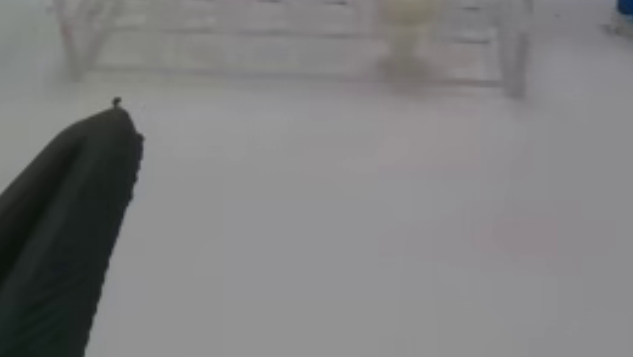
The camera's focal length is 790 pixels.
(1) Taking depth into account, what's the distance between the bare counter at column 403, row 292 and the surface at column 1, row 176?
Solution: approximately 0.19 m
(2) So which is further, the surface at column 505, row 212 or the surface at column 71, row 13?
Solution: the surface at column 71, row 13
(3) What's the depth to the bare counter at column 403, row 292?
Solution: approximately 0.31 m
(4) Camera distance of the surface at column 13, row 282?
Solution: approximately 0.09 m
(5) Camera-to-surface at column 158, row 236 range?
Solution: approximately 0.33 m
